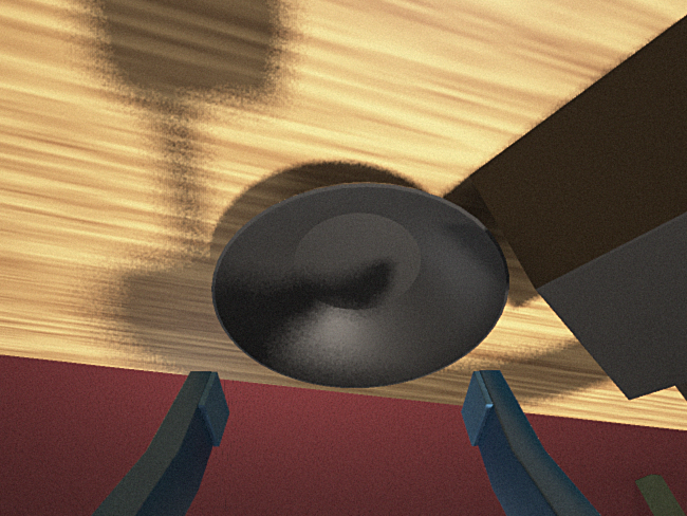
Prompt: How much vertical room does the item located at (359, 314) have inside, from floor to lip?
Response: Approximately 3.7 centimetres

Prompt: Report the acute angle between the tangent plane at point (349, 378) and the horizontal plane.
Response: Approximately 61°

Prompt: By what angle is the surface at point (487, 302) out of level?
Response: Approximately 56°

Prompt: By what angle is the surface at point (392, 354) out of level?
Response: Approximately 48°

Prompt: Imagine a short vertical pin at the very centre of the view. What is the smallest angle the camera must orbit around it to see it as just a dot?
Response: Approximately 40°

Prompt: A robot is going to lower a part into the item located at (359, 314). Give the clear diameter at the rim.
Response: Approximately 14.4 centimetres

